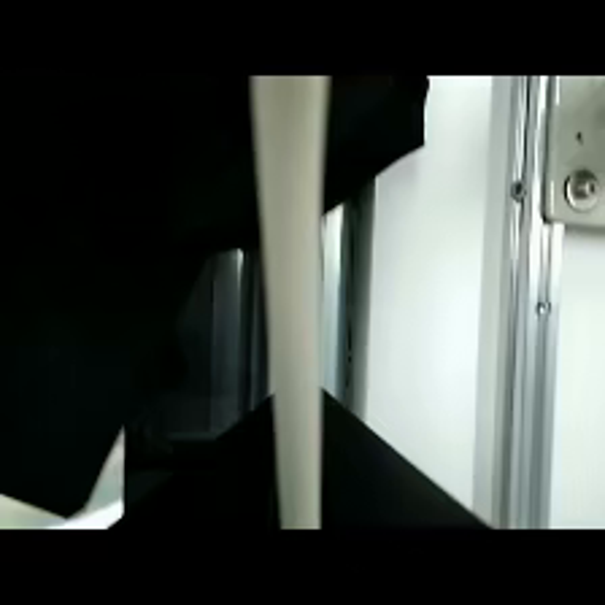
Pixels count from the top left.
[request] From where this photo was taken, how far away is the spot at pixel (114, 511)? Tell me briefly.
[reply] The range from the camera to the spot at pixel (114, 511) is 0.251 m.
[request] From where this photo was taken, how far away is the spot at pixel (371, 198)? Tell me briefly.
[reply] The range from the camera to the spot at pixel (371, 198) is 0.283 m.
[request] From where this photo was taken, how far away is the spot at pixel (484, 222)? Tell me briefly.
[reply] The range from the camera to the spot at pixel (484, 222) is 0.304 m.
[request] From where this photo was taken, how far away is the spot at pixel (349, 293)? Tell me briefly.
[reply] The range from the camera to the spot at pixel (349, 293) is 0.284 m.
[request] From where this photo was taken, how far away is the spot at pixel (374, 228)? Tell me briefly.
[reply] The range from the camera to the spot at pixel (374, 228) is 0.285 m.
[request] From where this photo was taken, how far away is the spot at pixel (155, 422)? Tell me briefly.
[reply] The range from the camera to the spot at pixel (155, 422) is 0.254 m.
